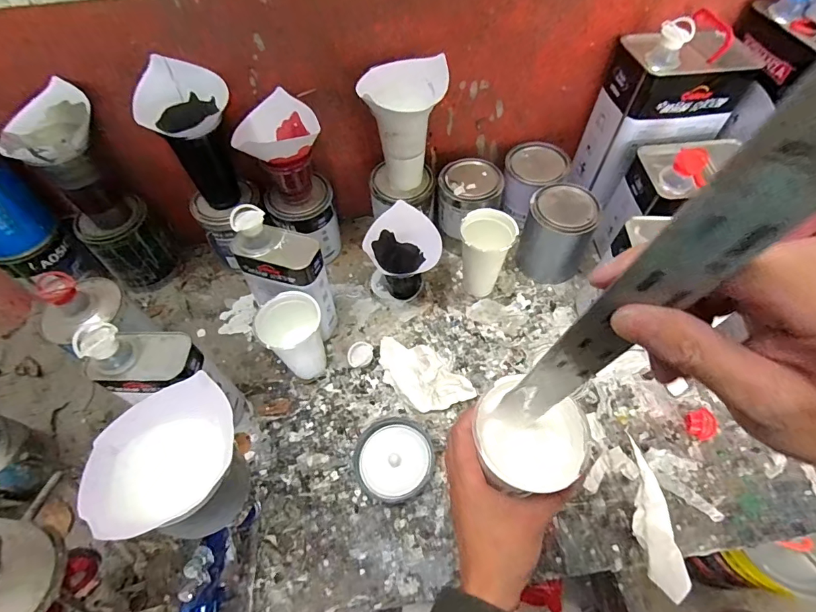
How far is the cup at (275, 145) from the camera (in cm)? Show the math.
Endpoints: (238, 124), (309, 195)
Real size ≈ 15.2 cm
Apparent size = √((309 − 238)² + (195 − 124)²) = 100 px
Focal length ≈ 430 px
Distance from the camera = focal length × real size / apparent size = 430 × 15.2 / 100 = 65.4 cm
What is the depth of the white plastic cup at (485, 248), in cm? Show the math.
Endpoints: (506, 213), (468, 293)
Real size ≈ 14.3 cm
Apparent size = √((506 − 468)² + (293 − 213)²) = 89 px
Distance from the camera = focal length × real size / apparent size = 430 × 14.3 / 89 = 69.1 cm
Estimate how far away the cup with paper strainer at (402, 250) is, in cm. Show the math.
Endpoints: (423, 213), (374, 293)
Real size ≈ 15.4 cm
Apparent size = √((423 − 374)² + (293 − 213)²) = 94 px
Distance from the camera = focal length × real size / apparent size = 430 × 15.4 / 94 = 70.4 cm
